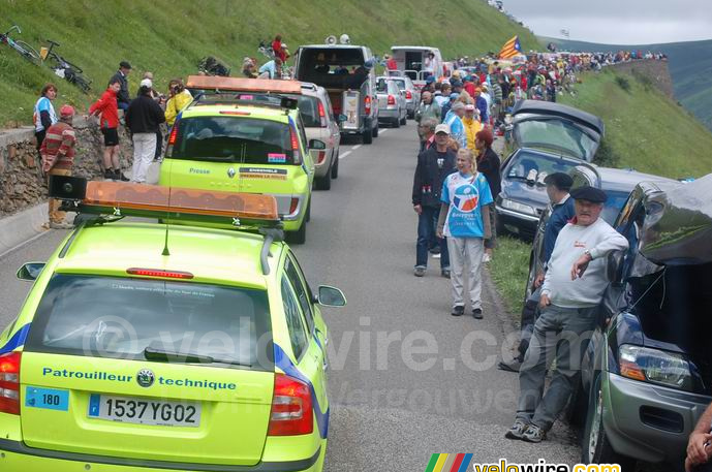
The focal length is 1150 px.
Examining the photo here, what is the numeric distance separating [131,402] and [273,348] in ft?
2.35

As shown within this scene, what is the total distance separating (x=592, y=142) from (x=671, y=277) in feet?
43.4

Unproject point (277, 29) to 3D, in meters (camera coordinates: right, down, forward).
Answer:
(-3.70, -9.73, 54.39)

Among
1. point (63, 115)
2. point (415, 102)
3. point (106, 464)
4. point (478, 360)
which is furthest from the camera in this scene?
point (415, 102)

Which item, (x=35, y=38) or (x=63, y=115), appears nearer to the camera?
(x=63, y=115)

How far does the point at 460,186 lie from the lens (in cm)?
1219

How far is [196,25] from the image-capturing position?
141 ft

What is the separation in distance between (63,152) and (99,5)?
19.9m

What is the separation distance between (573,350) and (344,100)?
2294 centimetres

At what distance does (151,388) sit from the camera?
537cm

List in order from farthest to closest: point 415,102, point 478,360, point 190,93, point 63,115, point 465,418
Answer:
point 415,102 → point 190,93 → point 63,115 → point 478,360 → point 465,418

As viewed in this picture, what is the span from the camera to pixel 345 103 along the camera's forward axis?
30.8 meters

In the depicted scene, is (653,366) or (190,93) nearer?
(653,366)

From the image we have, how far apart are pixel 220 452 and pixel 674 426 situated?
284 cm

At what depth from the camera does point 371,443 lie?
7913 millimetres

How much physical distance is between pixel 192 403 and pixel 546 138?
50.6 ft

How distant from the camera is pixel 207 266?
19.1ft

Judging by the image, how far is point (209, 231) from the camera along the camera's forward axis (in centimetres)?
659

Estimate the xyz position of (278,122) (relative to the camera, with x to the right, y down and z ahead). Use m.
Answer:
(-1.02, -1.49, 15.12)

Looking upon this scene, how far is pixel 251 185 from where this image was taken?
14.8m

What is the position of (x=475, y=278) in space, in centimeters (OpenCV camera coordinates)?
(128, 45, 1232)

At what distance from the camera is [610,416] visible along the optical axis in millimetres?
6913

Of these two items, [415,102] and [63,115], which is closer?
[63,115]
